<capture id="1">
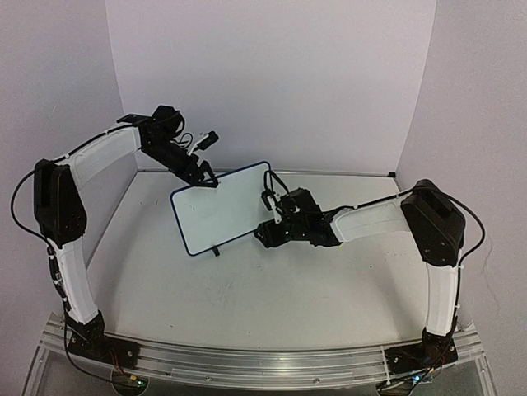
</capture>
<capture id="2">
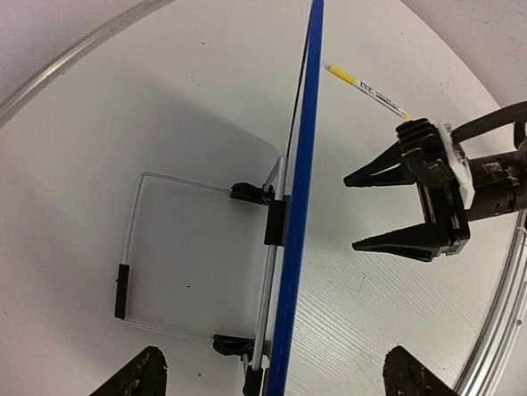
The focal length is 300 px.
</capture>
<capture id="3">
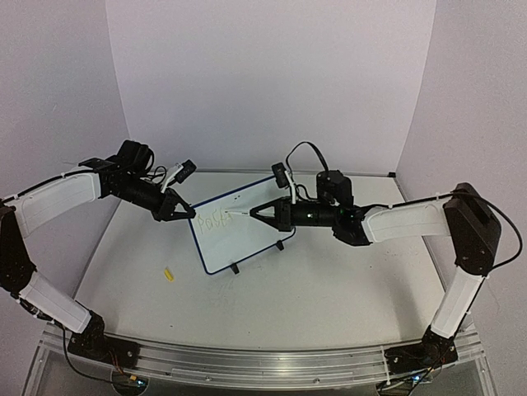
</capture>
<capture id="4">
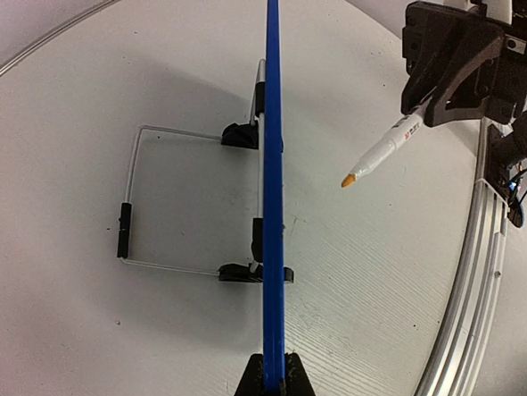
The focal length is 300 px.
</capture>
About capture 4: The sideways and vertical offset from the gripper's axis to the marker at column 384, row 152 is 1.9 inches to the right and 2.1 inches up.
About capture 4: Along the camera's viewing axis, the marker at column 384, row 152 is 5.3 inches out.
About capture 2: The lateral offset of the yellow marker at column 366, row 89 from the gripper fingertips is 5.1 inches to the right.
